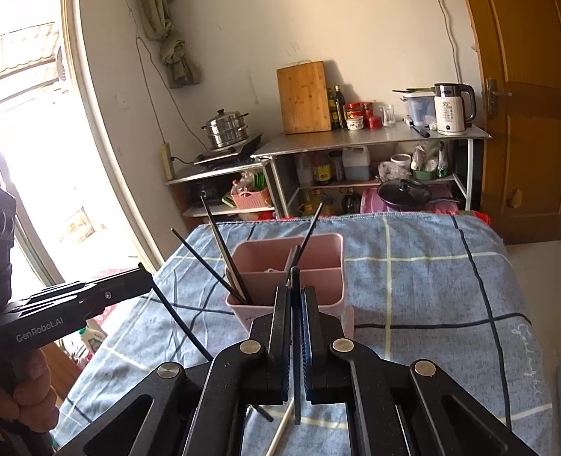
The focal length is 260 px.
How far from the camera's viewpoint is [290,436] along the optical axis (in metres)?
0.24

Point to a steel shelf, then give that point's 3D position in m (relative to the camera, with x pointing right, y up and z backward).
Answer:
(371, 140), at (0.427, 0.413, -1.141)

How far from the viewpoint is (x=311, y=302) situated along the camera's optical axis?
0.350 ft

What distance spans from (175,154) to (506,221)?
215.3 cm

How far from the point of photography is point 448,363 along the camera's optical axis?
25.3 cm

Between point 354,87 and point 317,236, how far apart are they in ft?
4.62

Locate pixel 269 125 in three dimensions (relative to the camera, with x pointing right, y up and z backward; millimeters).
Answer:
(-81, 694, -1696)

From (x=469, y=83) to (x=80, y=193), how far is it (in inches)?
175.85

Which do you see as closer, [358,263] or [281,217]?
[358,263]

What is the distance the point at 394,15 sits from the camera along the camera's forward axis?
1043 mm

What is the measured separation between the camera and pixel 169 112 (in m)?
1.56

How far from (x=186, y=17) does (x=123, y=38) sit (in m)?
0.53

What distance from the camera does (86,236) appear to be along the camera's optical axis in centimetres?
337.5

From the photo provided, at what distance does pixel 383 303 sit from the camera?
1.237 feet

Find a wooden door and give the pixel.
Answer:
[521, 82]

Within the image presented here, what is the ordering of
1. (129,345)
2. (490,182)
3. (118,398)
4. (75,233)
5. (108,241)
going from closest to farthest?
(118,398) < (129,345) < (490,182) < (108,241) < (75,233)

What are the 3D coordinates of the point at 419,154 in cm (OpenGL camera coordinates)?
(79.0, 42.1, -131.3)

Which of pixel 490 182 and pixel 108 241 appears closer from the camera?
pixel 490 182

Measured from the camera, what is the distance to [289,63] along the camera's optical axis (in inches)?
56.05
